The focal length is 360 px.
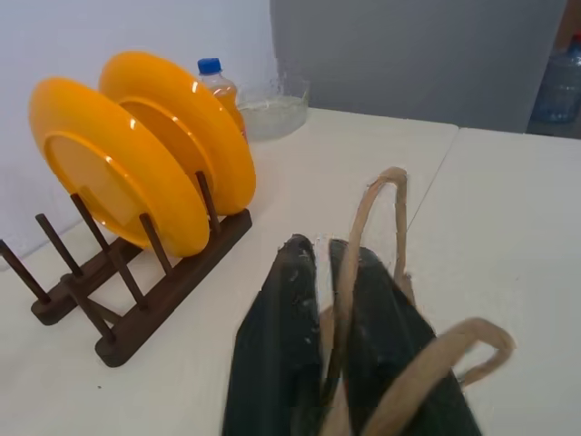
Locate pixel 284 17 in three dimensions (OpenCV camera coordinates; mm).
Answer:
(-6, -380, 663)

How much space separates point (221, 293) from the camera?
33.8 cm

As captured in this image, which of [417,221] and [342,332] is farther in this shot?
[417,221]

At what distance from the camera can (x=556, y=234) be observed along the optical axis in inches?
13.41

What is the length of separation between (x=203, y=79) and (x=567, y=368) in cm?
44.4

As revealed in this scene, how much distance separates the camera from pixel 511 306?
0.287 meters

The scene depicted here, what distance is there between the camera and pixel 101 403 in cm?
26.9

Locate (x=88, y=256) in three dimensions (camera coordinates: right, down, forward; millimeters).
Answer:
(-222, 41, 396)

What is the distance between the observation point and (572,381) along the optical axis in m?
0.234

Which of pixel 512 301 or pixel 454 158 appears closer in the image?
pixel 512 301

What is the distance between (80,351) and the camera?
1.004 ft

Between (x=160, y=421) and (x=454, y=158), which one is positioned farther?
(x=454, y=158)

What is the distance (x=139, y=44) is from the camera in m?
0.472

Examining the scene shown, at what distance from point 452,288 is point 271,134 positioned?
1.249 ft

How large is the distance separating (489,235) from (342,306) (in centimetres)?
33.9

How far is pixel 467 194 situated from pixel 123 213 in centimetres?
36.3

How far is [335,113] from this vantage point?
2.115 feet
